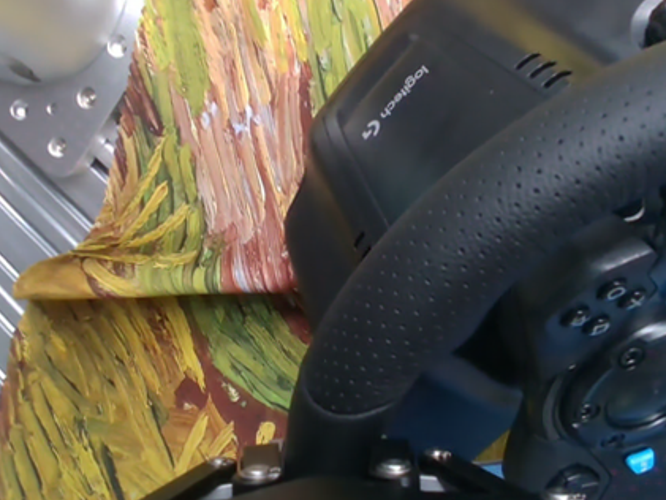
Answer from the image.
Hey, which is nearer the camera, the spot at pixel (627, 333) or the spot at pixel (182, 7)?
The spot at pixel (627, 333)
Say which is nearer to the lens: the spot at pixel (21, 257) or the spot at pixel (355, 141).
The spot at pixel (355, 141)
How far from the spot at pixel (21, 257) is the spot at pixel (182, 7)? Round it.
25 cm
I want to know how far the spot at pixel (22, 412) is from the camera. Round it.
60 cm
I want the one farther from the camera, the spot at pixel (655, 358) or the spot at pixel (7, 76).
The spot at pixel (7, 76)
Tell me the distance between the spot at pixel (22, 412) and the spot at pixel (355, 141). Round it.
41 cm
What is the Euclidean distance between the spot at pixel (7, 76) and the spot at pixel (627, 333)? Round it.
49 cm
